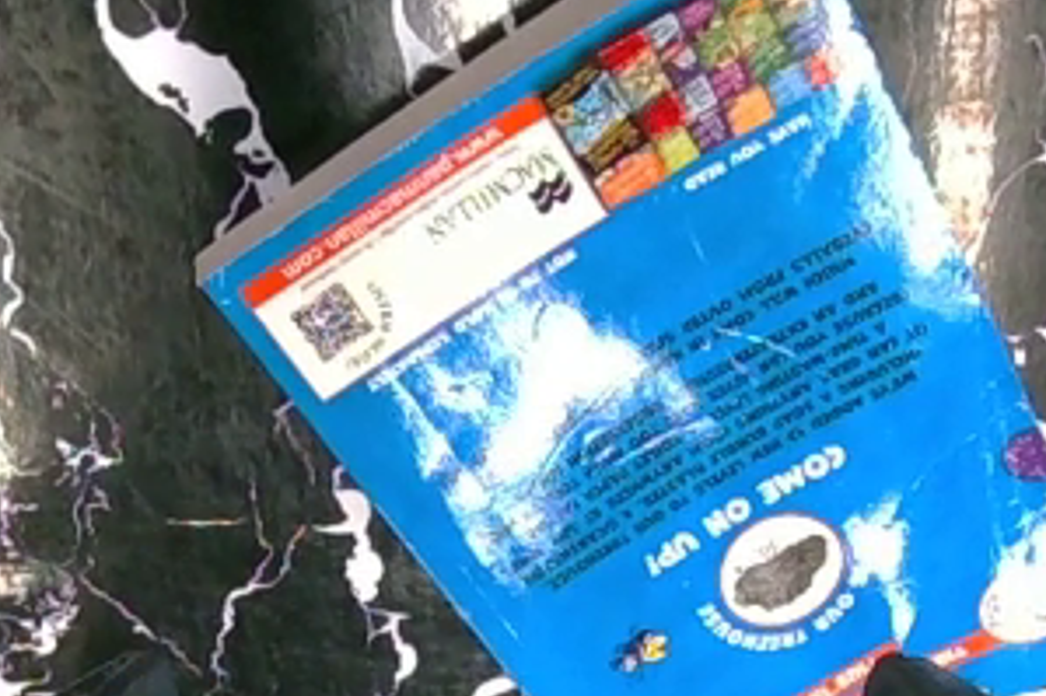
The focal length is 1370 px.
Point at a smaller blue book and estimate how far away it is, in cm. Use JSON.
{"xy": [627, 316], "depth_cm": 27.6}
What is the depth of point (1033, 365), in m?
0.332
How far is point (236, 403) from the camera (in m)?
0.290
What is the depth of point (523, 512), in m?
0.291
